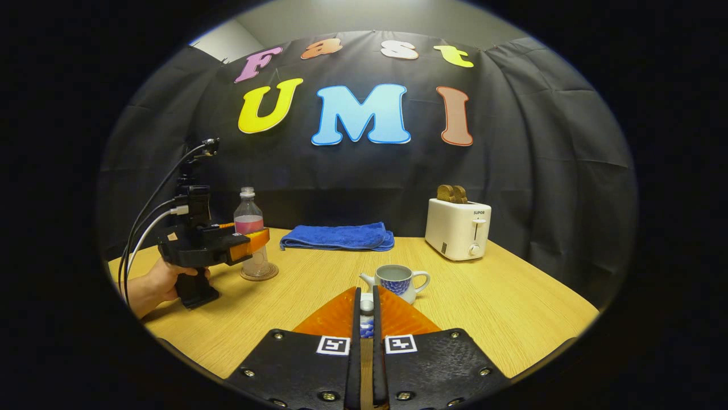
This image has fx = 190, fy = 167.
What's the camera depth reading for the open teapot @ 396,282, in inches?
9.0

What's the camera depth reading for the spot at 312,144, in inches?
23.4

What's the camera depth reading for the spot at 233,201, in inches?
25.2

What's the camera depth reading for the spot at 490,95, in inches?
21.1

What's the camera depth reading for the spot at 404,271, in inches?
10.5

